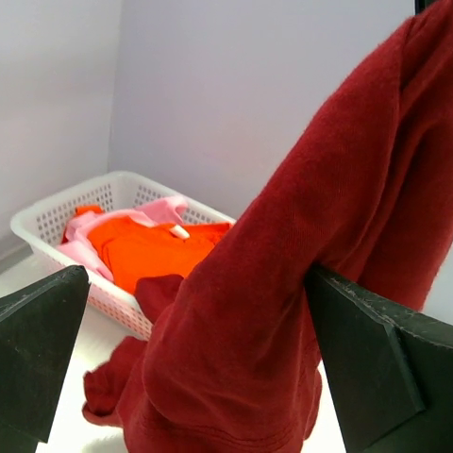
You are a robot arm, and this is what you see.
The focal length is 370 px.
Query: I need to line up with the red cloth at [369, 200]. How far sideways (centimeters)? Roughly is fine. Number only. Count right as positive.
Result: 6
